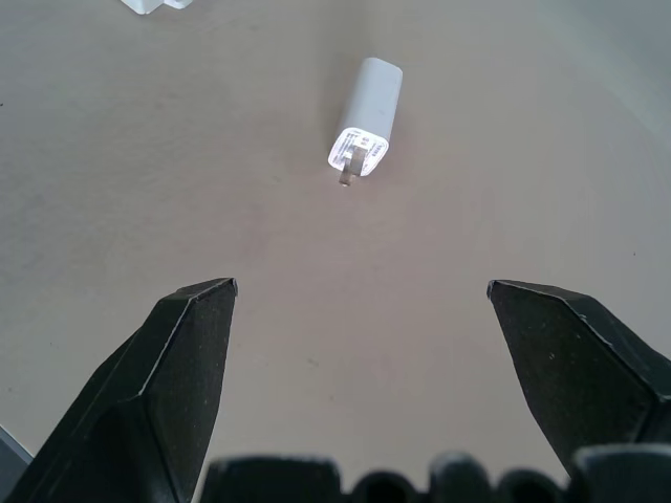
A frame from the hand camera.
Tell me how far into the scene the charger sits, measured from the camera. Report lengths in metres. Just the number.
0.20
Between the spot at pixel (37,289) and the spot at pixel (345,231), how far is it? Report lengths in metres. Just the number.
0.14
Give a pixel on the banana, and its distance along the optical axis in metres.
no banana in this image
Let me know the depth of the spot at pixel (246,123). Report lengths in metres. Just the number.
0.22
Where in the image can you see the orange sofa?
not in view
